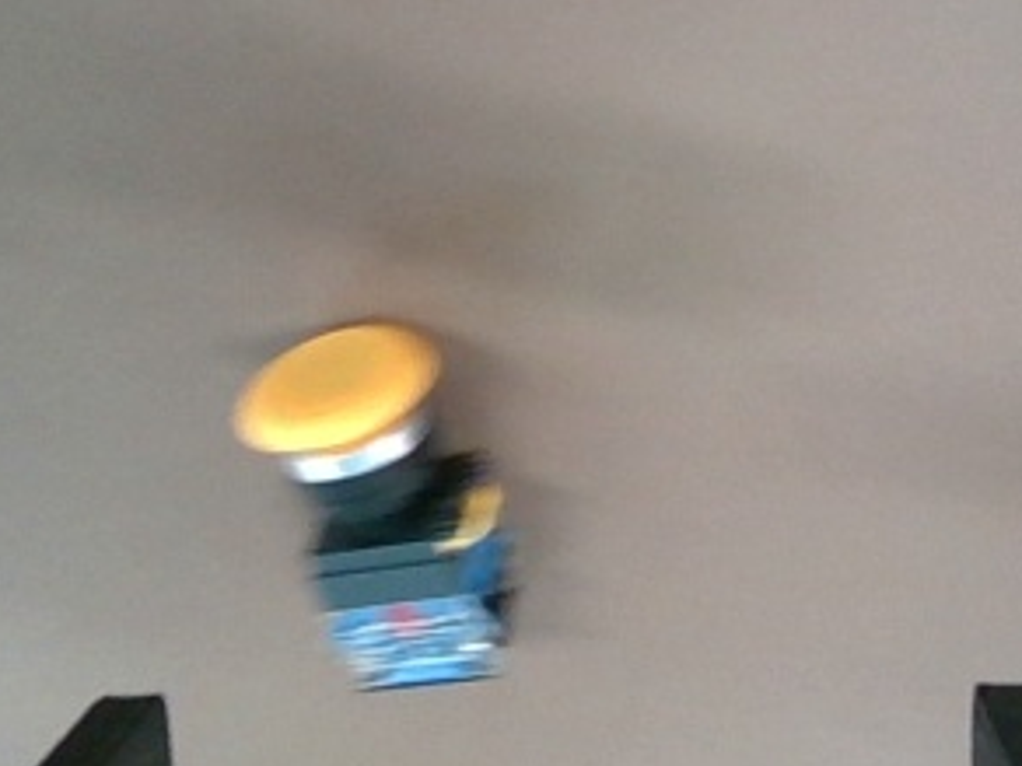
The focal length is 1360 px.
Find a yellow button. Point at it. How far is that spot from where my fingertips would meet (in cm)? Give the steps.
Where the fingertips would meet: pixel (580, 720), depth ≈ 16.4 cm
Yellow button: pixel (348, 386), depth ≈ 27.8 cm
Forward = object depth - fingertip depth = 27.8 - 16.4 = 11.4 cm
Right of the fingertips ≈ -5.5 cm
Down from the fingertips ≈ -2.6 cm
Distance = sqrt(forward^2 + right^2 + down^2) = sqrt(11.4^2 + (-5.5)^2 + (-2.6)^2) = 12.9 cm
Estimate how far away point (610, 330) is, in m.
0.292
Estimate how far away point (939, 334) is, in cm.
28.4
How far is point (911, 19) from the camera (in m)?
0.256
